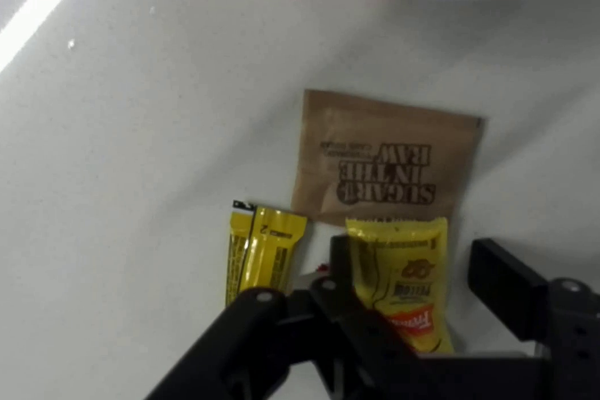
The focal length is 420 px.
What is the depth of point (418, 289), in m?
0.16
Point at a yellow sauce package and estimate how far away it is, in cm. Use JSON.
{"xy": [266, 229], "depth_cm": 16.7}
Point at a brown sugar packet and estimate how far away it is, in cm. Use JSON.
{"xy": [385, 154], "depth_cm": 15.6}
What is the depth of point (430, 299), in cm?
16.2
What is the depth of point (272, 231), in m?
0.17
